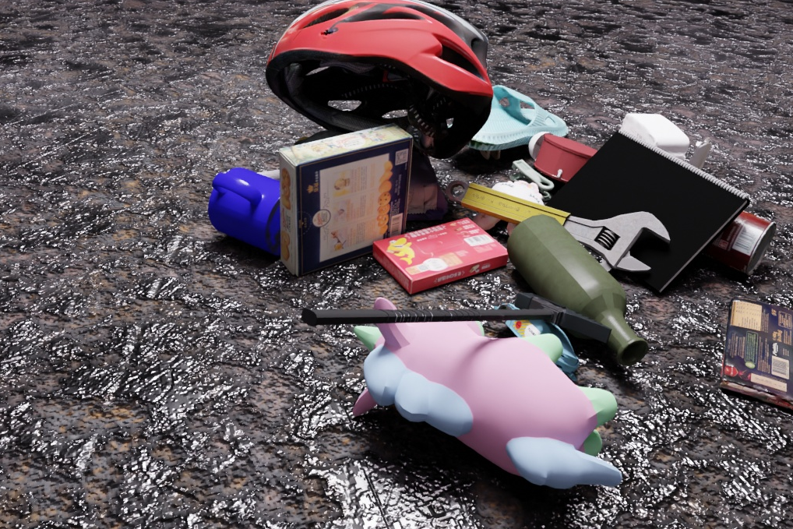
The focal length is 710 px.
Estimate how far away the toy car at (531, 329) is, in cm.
68.8
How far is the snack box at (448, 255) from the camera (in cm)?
82.3
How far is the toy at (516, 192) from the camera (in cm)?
91.8
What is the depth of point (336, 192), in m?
0.767
